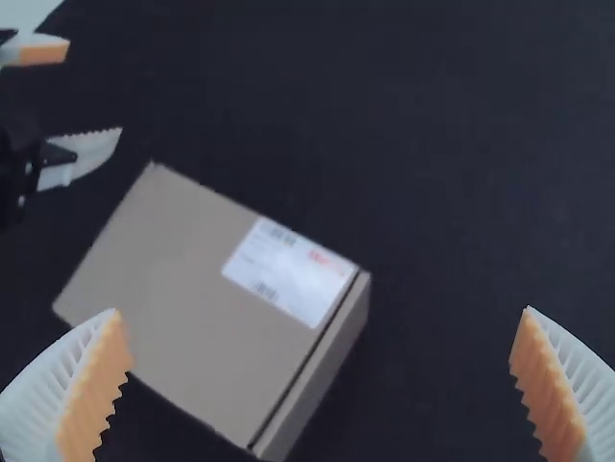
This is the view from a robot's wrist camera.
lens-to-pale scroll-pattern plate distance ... No pale scroll-pattern plate in view.
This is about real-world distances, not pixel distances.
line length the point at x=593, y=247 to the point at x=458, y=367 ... 0.165 m.
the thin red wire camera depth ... Thin red wire not visible.
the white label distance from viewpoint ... 0.313 m.
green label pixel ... Green label not found.
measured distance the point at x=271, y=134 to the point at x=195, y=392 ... 0.268 m.
